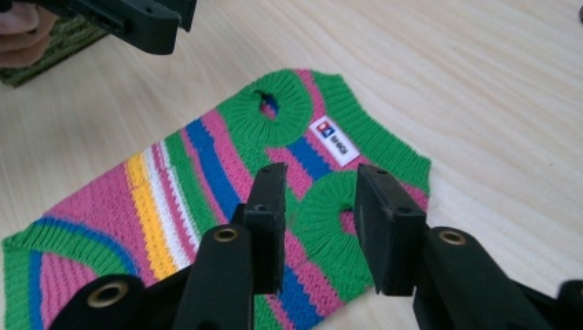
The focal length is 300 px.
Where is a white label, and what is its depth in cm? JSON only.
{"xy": [334, 140], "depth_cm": 19.8}
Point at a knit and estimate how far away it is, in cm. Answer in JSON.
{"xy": [127, 227], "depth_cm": 20.1}
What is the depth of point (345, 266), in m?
0.16
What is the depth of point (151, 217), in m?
0.20
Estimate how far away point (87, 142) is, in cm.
25.0
